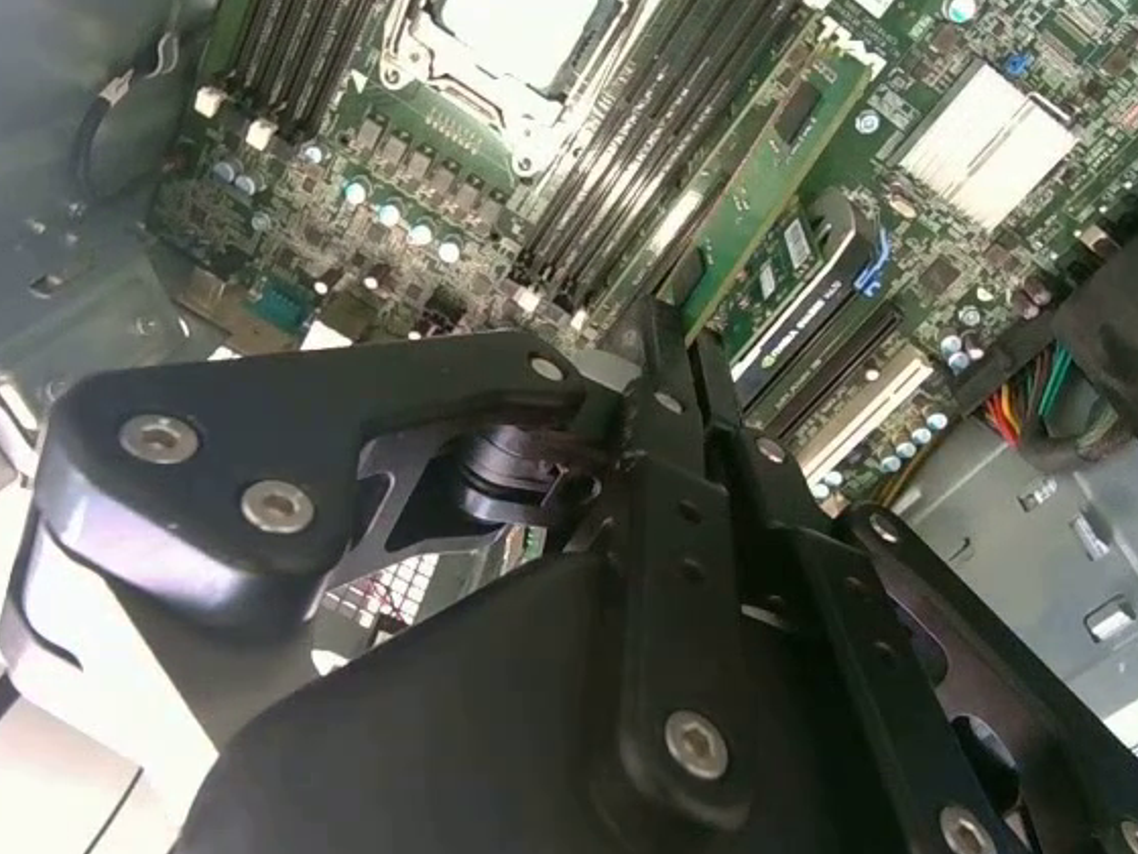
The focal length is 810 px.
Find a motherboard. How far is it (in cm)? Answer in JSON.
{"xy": [586, 102], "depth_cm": 28.5}
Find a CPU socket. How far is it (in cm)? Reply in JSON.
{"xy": [519, 13], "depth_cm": 26.7}
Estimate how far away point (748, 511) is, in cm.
11.7
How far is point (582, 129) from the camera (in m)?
0.291
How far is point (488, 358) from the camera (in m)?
0.114
